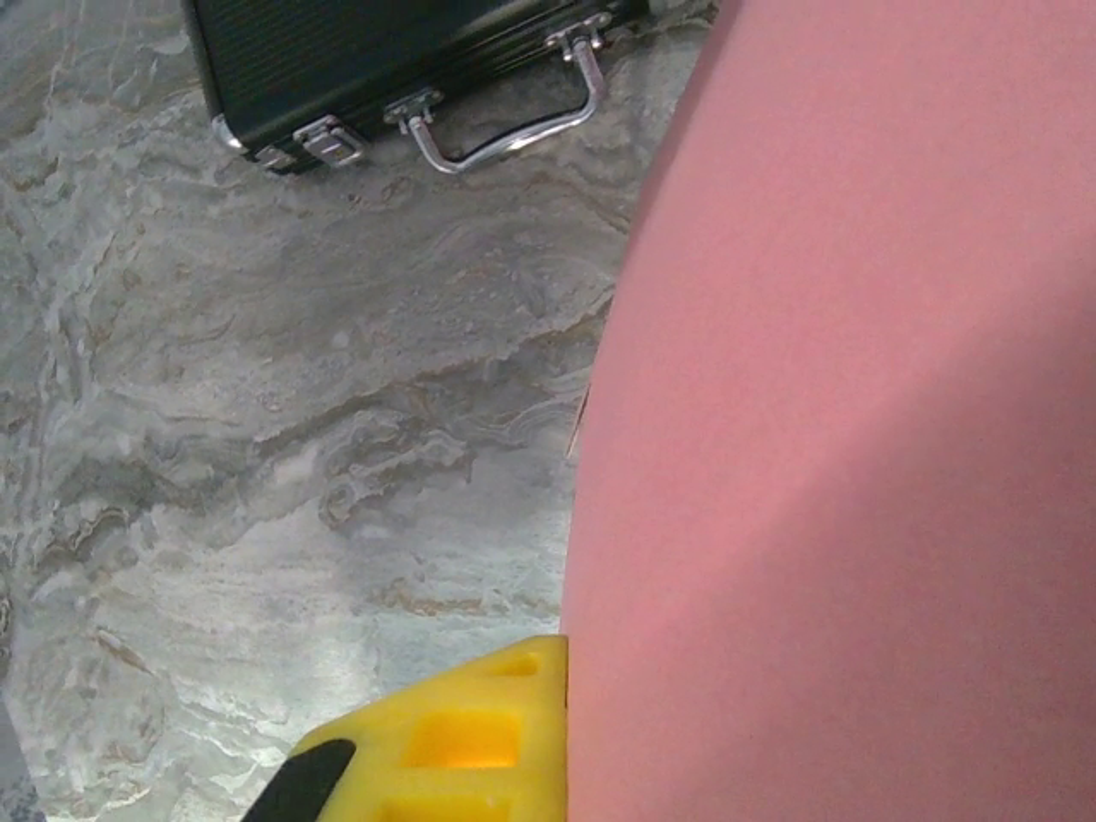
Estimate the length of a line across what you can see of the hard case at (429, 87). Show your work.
True size ≈ 20.8 cm
Edges: (204, 87), (603, 87)
Size in the image = 603 − 204 = 399 px
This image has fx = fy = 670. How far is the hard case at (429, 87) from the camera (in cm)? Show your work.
Distance = focal length × true size / size in the image = 670 × 20.8 / 399 = 34.9 cm
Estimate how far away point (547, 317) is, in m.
0.367
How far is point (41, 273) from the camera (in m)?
0.466
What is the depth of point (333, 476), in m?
0.403
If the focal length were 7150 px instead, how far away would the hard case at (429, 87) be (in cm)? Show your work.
Distance = focal length × true size / size in the image = 7150 × 20.8 / 399 = 372.7 cm
